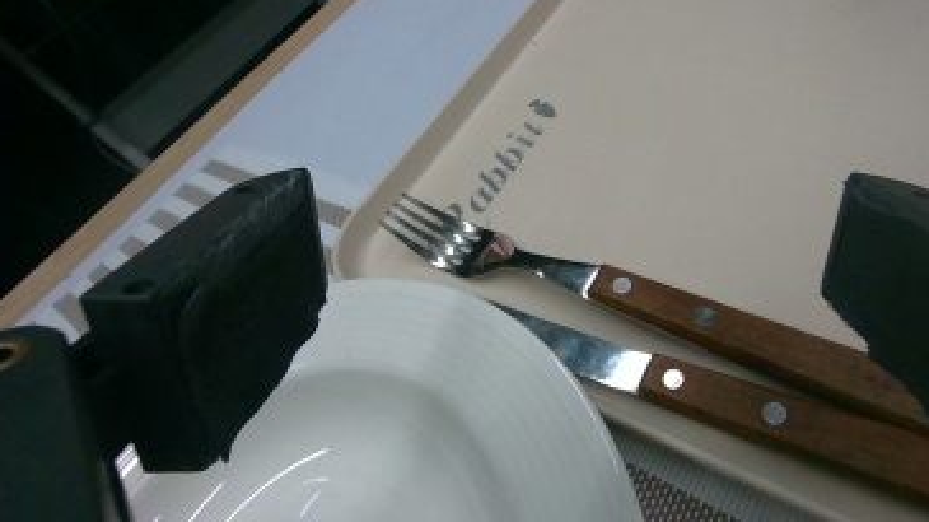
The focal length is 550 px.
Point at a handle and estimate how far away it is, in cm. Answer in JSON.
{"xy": [915, 464], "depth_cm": 12.2}
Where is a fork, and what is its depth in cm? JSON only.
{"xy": [464, 248], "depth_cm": 23.2}
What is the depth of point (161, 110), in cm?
150.9
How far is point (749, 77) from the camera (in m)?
0.239
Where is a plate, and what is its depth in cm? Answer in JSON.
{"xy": [428, 421], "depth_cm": 16.7}
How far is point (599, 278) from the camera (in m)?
0.179
